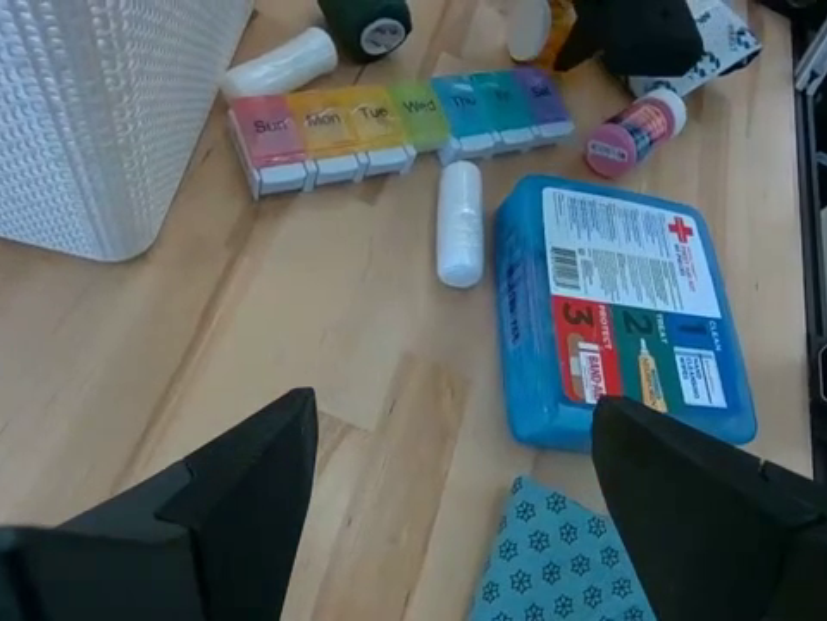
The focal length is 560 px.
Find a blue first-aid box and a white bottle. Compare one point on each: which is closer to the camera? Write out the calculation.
Blue first-aid box: pixel (615, 318), depth ≈ 30.1 cm
White bottle: pixel (459, 187), depth ≈ 33.6 cm
Depths: 30.1 < 33.6
Answer: blue first-aid box
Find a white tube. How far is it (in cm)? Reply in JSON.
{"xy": [290, 66], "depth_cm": 33.8}
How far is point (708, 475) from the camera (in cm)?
7.1
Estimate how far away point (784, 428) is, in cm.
35.8
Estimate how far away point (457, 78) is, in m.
0.36
